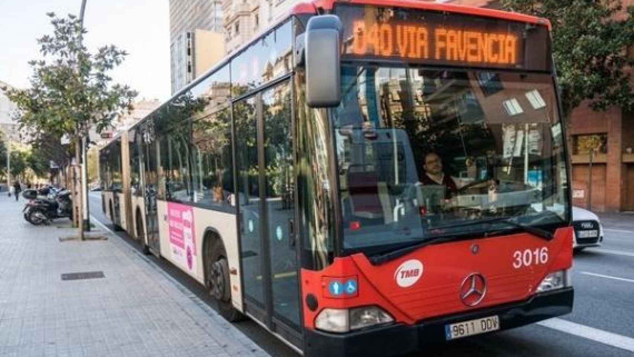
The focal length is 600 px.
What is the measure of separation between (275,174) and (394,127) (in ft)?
3.67

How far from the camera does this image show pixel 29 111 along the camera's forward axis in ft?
50.1

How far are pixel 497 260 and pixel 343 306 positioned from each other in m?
1.33

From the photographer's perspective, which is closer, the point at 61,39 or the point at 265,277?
the point at 265,277

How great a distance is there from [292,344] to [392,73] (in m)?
2.18

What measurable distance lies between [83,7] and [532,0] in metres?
15.6

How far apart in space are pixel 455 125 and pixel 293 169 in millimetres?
1266

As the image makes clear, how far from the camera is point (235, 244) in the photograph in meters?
5.93

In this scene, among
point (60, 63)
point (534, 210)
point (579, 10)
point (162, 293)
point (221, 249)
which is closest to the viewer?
point (534, 210)

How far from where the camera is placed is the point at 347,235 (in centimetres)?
402

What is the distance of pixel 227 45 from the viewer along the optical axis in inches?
2660

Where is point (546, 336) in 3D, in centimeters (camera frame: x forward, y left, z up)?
(577, -222, -152)

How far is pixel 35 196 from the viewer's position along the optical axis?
23.2 m

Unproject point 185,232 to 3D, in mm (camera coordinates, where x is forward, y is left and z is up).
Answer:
(8156, 1793, -743)

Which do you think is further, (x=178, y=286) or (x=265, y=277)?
(x=178, y=286)

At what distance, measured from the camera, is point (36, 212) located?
67.9 feet

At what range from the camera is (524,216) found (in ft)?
15.4

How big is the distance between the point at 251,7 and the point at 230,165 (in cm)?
5894

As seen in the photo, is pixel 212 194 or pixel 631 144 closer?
pixel 212 194

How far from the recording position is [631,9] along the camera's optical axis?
20.6 metres

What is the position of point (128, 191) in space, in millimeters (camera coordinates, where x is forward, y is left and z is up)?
(14539, 4579, -321)

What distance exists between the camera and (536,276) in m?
4.75

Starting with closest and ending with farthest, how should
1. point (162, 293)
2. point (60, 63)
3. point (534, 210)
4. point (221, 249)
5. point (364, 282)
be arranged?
point (364, 282)
point (534, 210)
point (221, 249)
point (162, 293)
point (60, 63)
